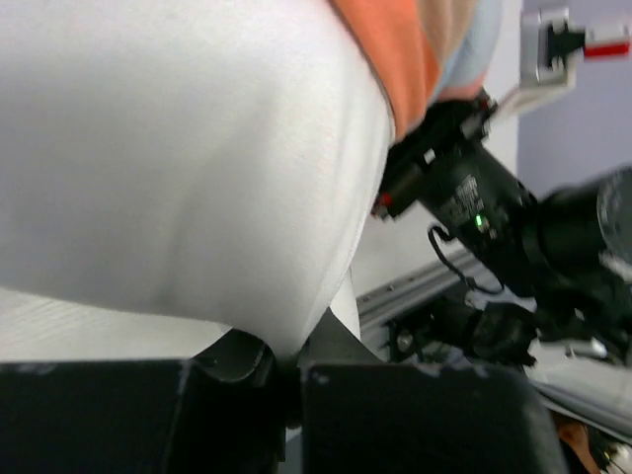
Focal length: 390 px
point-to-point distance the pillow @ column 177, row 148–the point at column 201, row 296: 4.0 centimeters
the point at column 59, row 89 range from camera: 8.9 centimeters
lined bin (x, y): Not in frame
